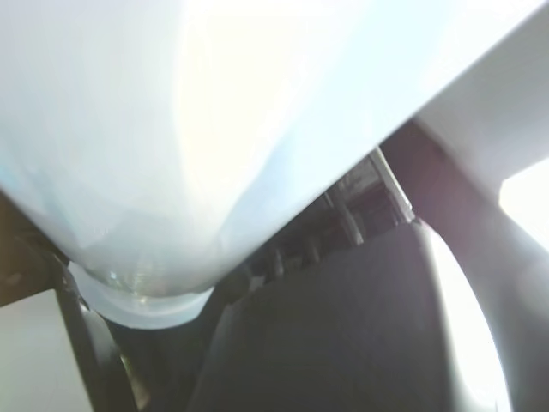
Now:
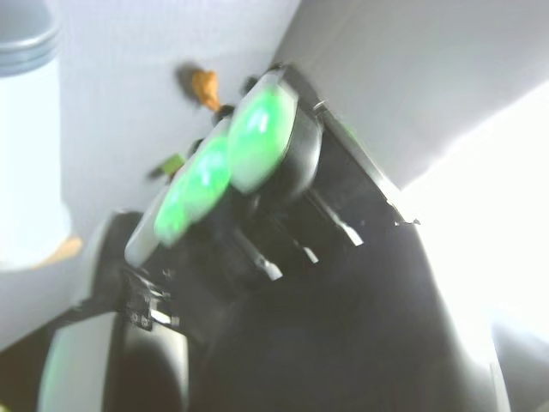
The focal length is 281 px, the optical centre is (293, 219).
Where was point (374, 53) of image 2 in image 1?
out of view
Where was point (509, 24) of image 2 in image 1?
out of view
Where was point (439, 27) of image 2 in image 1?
out of view
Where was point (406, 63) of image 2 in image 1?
out of view
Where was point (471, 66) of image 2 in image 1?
out of view
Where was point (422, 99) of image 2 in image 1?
out of view
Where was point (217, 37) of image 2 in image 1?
out of view
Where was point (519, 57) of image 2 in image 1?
out of view
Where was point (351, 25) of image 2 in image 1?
out of view
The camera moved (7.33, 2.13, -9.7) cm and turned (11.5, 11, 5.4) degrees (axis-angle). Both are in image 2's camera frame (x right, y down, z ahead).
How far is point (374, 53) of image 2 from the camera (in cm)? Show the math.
Match in image 1: out of view, so can't triangulate
Depth by eye ≈ 46.2 cm
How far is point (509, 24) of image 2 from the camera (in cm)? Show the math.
Match in image 1: out of view, so can't triangulate
Depth by eye ≈ 35.0 cm
